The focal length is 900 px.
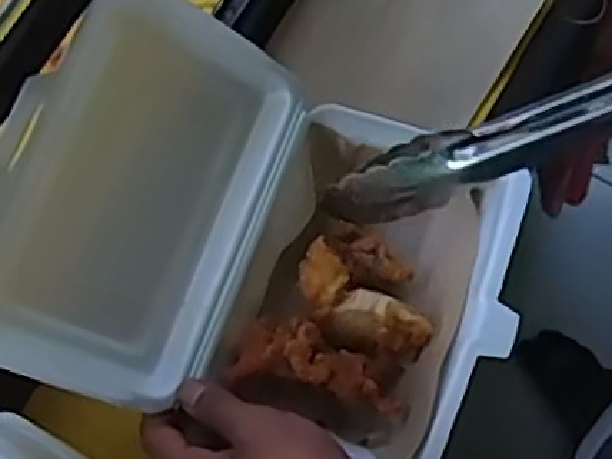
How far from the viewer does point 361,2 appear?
54.0 centimetres

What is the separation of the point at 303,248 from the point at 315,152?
0.187ft

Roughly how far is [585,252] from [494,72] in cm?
85.9

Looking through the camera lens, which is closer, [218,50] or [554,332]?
[218,50]

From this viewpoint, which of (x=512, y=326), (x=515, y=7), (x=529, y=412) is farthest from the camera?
(x=529, y=412)

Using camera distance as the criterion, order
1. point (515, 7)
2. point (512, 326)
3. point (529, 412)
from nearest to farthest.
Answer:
point (512, 326)
point (515, 7)
point (529, 412)

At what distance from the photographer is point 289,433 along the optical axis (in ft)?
1.355

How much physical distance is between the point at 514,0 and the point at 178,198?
0.233 meters

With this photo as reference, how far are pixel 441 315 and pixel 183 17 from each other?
0.202 m

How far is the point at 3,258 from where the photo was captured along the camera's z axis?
431mm

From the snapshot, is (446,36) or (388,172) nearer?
(388,172)

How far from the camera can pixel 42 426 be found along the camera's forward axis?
0.463m

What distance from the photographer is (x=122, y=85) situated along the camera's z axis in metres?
0.459

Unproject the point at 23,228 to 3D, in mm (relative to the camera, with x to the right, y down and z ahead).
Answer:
(-136, -1, 439)

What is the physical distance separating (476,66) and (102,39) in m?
0.224

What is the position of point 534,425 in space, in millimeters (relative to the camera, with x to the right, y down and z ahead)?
(322, 277, 1261)

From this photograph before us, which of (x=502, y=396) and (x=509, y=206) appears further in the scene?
(x=502, y=396)

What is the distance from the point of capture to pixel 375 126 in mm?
491

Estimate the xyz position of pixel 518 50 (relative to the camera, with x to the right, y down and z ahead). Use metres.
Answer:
(0.129, -0.109, 0.536)

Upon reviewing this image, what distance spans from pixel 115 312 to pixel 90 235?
1.61 inches

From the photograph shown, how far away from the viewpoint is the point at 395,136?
49.1 centimetres

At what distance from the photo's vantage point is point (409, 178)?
40.4 cm

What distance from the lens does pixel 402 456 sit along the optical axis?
446mm
